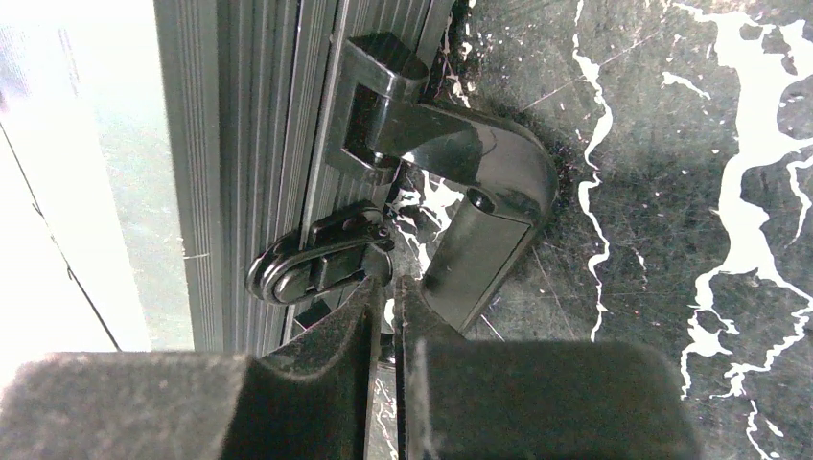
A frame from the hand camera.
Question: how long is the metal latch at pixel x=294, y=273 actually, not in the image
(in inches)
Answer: Best guess, 2.1 inches.

